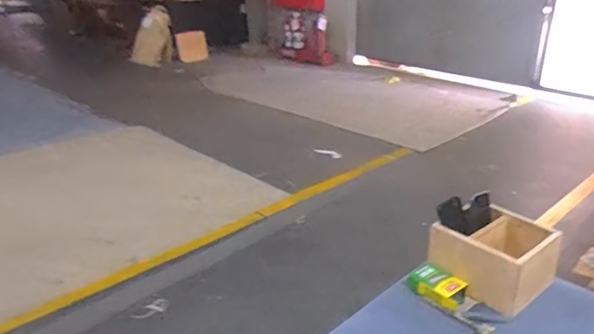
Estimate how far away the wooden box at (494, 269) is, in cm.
112.5
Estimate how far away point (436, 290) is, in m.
1.067
